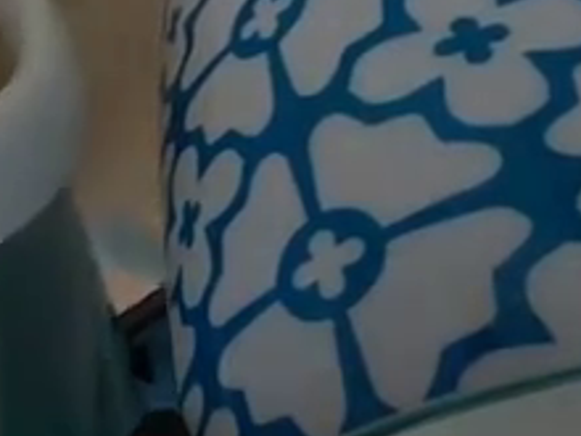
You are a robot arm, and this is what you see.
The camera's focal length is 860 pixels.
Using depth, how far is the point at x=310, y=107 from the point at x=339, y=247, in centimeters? It's about 1.8 centimeters.
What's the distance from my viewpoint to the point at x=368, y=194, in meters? Roughly 0.085 meters from the viewpoint.
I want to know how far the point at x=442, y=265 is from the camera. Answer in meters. Roughly 0.078 meters from the viewpoint.
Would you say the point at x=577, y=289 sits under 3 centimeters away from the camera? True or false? false
